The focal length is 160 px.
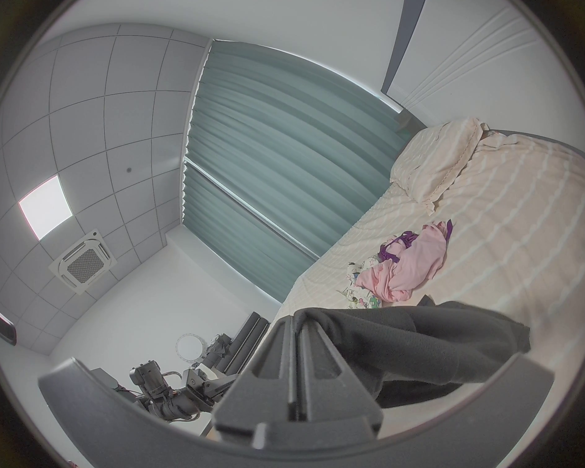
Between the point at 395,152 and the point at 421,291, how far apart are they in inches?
53.67

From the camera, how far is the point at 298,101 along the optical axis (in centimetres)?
125.3

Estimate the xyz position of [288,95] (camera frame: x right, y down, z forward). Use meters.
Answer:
(-0.038, -1.328, 1.249)

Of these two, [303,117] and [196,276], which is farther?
[196,276]

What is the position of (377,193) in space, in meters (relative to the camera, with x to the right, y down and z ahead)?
(0.836, -0.394, 1.437)

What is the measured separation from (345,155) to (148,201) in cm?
288.8

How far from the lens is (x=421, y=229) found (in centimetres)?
47.2

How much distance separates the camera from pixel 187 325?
2.320 m

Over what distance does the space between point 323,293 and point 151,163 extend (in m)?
2.656

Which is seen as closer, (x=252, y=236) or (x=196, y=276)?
(x=252, y=236)

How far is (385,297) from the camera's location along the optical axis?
1.352ft

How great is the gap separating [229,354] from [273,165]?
279.8 centimetres

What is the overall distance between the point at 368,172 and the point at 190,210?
3057mm

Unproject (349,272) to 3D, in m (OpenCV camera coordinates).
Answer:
(0.233, 0.159, 0.628)

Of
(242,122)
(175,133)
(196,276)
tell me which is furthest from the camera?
(196,276)

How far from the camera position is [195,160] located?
2.098 m

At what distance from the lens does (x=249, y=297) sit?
2.885m

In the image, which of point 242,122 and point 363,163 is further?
point 242,122

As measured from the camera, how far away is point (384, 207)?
0.939 meters

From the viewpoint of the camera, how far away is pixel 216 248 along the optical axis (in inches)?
120.68

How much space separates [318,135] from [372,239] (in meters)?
1.123

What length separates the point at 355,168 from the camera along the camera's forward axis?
1.404 meters

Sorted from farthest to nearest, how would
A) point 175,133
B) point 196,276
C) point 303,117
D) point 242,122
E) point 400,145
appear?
point 196,276
point 175,133
point 242,122
point 303,117
point 400,145
